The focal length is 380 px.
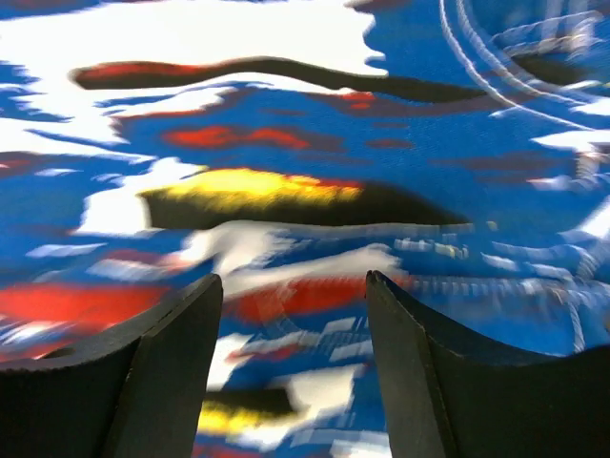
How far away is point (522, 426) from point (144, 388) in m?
0.070

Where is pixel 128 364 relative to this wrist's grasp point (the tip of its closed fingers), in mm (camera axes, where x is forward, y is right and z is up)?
(-76, -30, -7)

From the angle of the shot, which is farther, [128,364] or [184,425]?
[184,425]

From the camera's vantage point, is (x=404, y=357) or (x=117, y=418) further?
(x=404, y=357)

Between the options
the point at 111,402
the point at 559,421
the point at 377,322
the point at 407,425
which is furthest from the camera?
the point at 377,322

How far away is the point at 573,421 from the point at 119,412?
0.071 meters

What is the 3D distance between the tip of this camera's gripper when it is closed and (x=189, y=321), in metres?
0.050

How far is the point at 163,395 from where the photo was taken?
0.090 meters

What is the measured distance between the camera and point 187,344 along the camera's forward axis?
107 mm

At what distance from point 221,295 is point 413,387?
0.087 meters

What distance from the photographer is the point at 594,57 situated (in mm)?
152

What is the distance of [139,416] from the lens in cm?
7.7

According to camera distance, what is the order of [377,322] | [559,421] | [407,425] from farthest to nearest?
[377,322]
[407,425]
[559,421]

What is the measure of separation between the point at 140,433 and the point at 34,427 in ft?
0.095

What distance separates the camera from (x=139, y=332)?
8.8 centimetres

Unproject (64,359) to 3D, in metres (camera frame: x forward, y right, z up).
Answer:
(0.068, -0.044, -0.023)

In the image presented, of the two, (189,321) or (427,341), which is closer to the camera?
(427,341)

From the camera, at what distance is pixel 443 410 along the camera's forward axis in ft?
0.217

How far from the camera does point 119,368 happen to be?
0.228 feet

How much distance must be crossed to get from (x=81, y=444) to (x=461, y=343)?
0.073m

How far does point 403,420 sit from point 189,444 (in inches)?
2.43

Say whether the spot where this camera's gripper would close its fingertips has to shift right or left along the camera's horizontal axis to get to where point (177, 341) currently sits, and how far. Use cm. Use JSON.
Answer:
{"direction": "left", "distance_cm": 2.9}

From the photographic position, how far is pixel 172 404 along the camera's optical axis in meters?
0.096

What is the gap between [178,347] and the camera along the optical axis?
10.0 cm

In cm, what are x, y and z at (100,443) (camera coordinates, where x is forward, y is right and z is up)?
(6.7, -3.7, -3.8)

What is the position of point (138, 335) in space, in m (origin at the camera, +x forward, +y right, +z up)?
(0.085, -0.038, -0.024)
